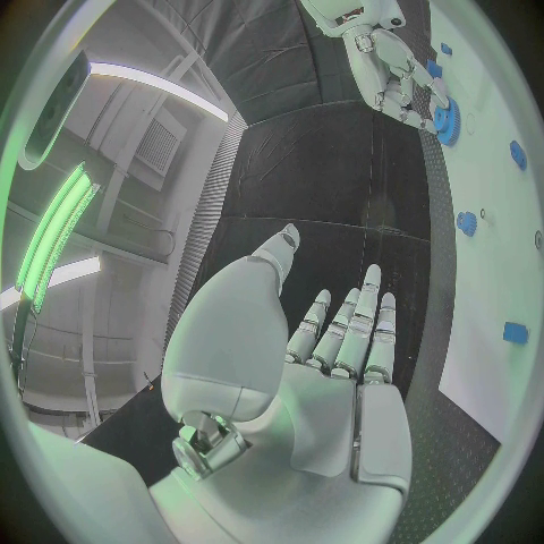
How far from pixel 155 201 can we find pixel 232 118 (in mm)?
1219

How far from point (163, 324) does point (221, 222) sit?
130.6 centimetres

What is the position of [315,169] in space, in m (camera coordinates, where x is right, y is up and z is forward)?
(0.217, 0.435, 0.720)

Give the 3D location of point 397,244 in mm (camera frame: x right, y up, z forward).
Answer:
(474, 88, 474)

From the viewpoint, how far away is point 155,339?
59.53 inches

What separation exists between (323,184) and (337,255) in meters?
0.306

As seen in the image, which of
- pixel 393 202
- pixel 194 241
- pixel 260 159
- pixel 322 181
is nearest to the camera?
pixel 393 202

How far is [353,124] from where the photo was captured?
0.639 metres

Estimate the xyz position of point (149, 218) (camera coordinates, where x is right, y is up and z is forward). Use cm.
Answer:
(-149.5, 52.1, 142.5)

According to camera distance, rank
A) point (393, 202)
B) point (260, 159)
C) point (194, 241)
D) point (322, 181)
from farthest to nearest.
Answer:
point (194, 241) → point (260, 159) → point (322, 181) → point (393, 202)

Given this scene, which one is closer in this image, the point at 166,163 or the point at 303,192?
the point at 303,192

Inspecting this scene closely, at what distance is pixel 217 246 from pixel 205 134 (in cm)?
147.7

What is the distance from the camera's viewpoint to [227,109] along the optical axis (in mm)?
1368

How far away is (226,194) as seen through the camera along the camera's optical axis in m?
1.107

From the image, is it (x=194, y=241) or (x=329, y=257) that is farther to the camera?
(x=194, y=241)

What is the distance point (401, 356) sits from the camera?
399 millimetres

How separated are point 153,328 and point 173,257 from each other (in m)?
0.765

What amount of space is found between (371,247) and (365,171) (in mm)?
304

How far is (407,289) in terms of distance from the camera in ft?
1.413

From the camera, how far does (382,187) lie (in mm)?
529

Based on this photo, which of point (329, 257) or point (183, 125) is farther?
point (183, 125)

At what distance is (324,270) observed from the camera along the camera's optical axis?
0.611 meters

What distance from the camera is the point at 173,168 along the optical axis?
151.2 centimetres
